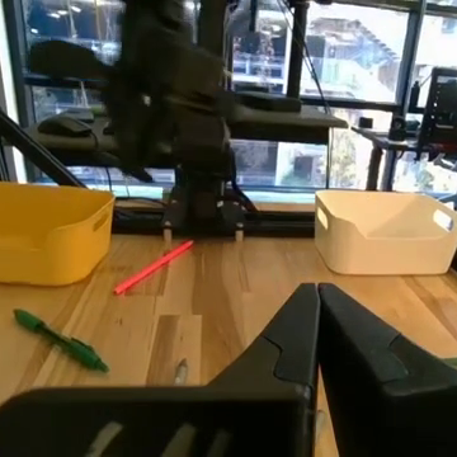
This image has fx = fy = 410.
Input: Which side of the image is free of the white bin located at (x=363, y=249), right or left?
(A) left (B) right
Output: (A)
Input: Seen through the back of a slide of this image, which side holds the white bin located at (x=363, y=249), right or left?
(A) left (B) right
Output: (A)
